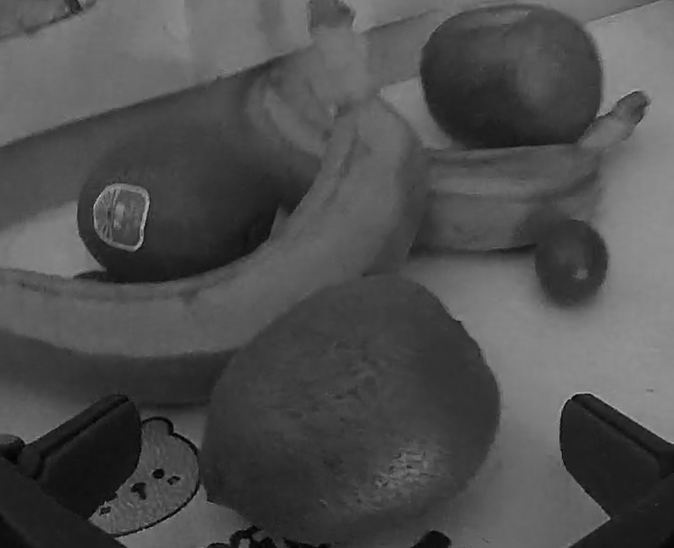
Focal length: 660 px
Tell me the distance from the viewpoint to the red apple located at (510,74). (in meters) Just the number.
0.230
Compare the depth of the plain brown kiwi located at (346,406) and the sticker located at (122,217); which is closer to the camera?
plain brown kiwi
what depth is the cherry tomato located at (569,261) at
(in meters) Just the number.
0.194
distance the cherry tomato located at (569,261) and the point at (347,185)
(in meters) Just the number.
0.071
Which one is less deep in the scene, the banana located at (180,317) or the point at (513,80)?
banana located at (180,317)
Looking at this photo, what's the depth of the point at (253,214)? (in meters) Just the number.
0.198
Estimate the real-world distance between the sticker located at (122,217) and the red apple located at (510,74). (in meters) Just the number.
0.142
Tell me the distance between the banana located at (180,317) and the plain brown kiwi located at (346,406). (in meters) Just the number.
0.057
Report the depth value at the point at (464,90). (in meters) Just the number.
0.240
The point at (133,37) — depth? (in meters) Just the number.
0.238
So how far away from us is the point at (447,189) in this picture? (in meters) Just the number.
0.209
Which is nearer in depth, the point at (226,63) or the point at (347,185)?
point at (347,185)
